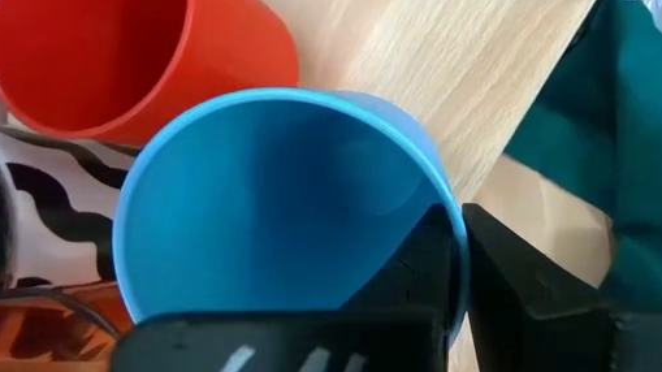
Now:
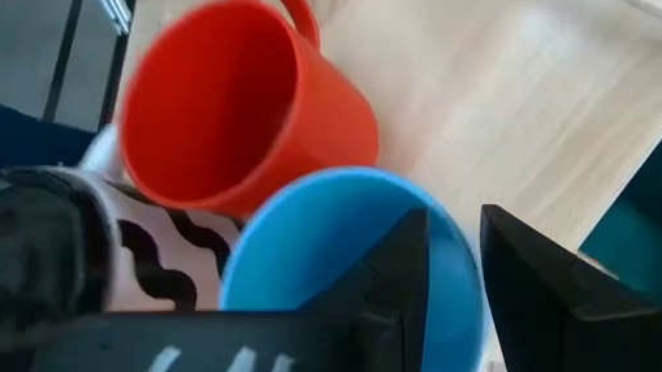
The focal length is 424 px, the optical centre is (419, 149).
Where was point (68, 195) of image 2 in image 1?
out of view
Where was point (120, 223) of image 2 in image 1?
[10, 165]
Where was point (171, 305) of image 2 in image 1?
[91, 246]
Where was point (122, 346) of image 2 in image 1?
on the gripper
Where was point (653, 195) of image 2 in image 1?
[579, 97]
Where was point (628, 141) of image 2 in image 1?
[546, 35]
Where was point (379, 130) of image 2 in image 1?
[298, 50]
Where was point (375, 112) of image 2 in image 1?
[291, 31]
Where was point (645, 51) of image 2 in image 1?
out of view
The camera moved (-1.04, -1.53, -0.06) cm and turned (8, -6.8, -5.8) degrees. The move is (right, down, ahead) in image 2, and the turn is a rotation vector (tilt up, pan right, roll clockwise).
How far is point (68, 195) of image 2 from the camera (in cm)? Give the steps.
Match in image 1: out of view, so can't triangulate
Estimated depth ≈ 16.6 cm
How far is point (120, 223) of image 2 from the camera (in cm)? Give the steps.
Match in image 1: (10, 165)
Lens distortion: small
Corrected for the turn = (10, 165) rotated by (-8, 6.8, 5.8) degrees = (92, 185)
Shift in y = 185 - 223 = -38 px
Pixels from centre = 185 - 149 = 36 px
Depth = (focal length · move down - pixels from centre · move ahead) / shift = (424 · (-1.53) - 36 · (-0.06)) / (-38) = (-648.72 - (-2.16)) / (-38) = -646.56 / (-38) = 17.0 cm
